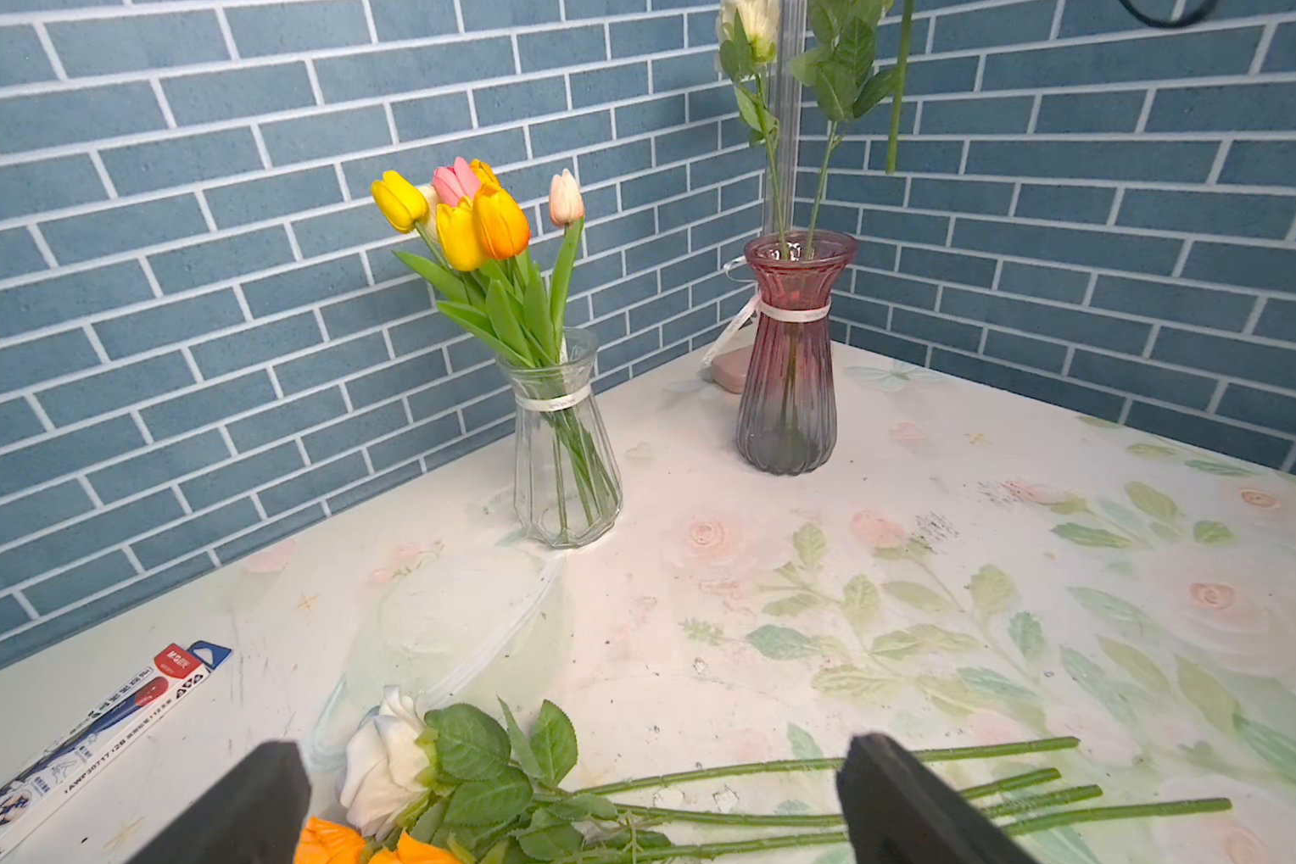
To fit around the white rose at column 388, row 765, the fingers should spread 5 centimeters.
